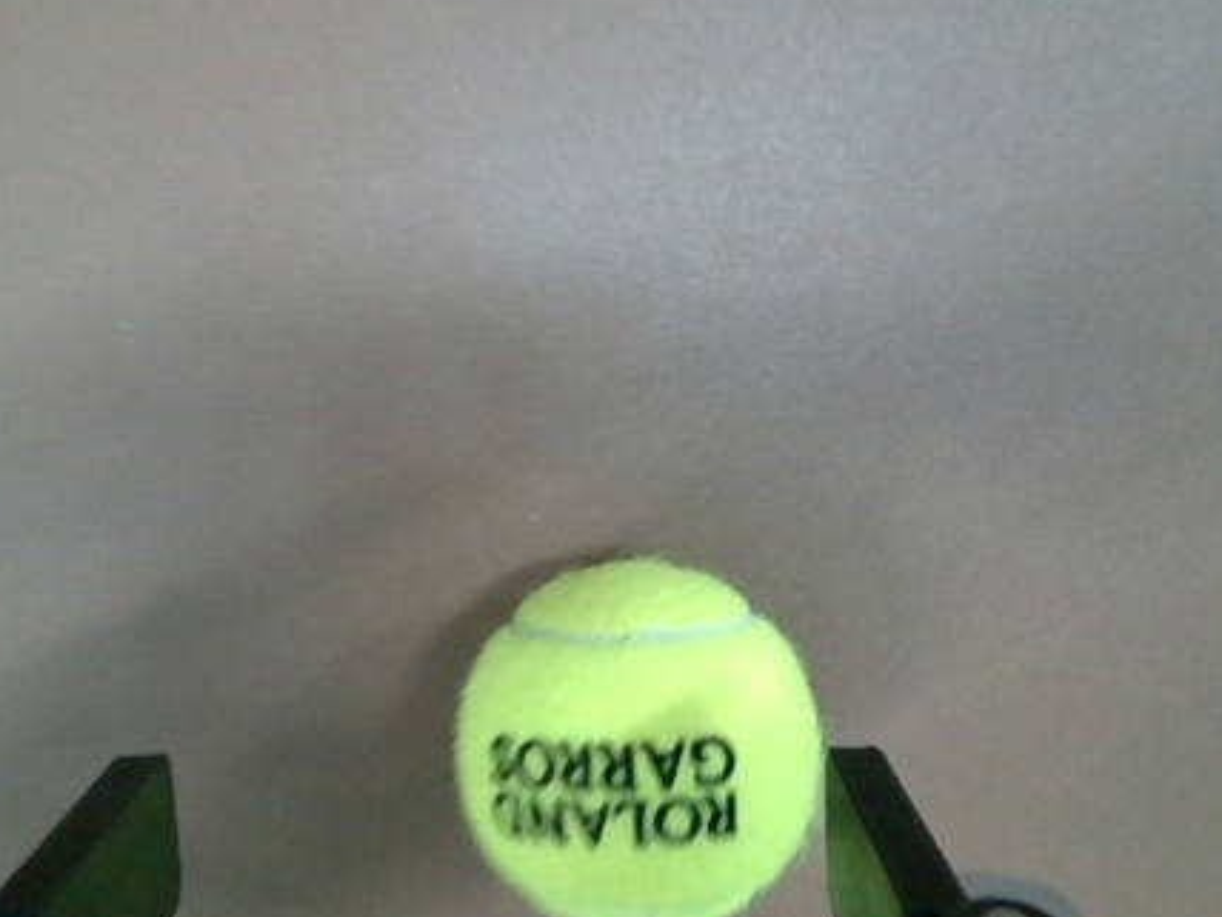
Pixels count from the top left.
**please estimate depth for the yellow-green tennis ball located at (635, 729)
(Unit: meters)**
0.194m

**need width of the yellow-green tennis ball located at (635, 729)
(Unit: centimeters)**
6.6cm

